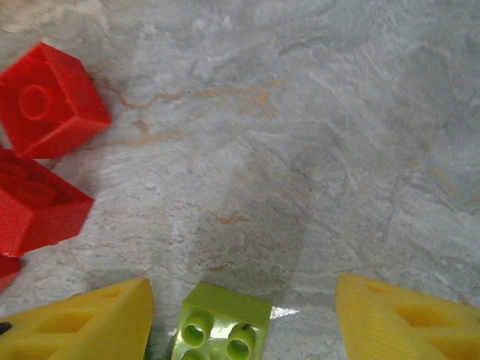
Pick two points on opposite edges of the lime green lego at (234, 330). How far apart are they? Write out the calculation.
Physical span ≈ 3.1 cm
Opposite edges: (179, 319), (266, 337)
Span in the image = √((266 − 179)² + (337 − 319)²) = 89 px
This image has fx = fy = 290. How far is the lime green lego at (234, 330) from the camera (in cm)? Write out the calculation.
Depth = focal length × physical span / span in the image = 290 × 3.1 / 89 = 10.1 cm
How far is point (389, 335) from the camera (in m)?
0.062
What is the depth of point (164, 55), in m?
0.121
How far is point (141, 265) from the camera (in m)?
0.128
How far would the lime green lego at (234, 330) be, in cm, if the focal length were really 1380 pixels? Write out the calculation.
Depth = focal length × physical span / span in the image = 1380 × 3.1 / 89 = 48.1 cm
